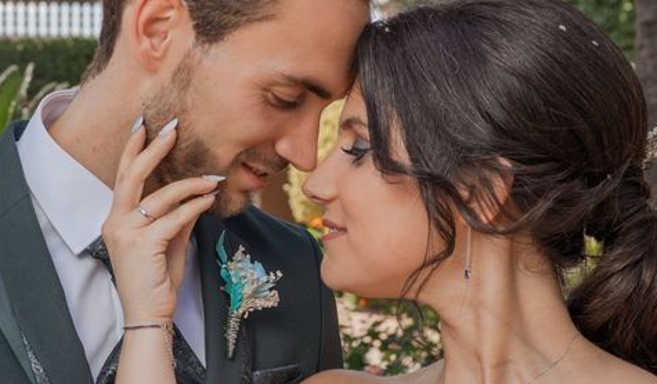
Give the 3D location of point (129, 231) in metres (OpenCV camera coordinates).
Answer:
(-0.34, 0.07, 2.12)

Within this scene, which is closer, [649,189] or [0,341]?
[0,341]

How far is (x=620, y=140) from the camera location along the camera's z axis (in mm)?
2301

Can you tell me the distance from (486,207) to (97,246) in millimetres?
709

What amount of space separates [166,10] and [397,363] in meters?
2.23

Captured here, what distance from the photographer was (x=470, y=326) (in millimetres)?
2354

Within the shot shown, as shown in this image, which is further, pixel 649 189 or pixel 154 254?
pixel 649 189

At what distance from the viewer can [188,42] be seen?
230 cm

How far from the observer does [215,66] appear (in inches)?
90.2

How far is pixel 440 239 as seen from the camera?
2254mm

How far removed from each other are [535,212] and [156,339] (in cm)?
70

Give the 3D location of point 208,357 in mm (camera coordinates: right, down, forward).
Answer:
(-220, 302, 2252)

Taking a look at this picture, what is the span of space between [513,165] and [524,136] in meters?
0.05

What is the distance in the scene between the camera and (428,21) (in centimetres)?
228

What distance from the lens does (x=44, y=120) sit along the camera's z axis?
245 cm

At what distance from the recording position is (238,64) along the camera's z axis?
228 cm

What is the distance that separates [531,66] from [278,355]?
74cm

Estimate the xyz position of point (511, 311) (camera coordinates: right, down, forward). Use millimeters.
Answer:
(339, 224, 2348)

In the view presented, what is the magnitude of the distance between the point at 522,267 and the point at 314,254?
1.68 ft

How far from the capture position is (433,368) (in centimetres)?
256
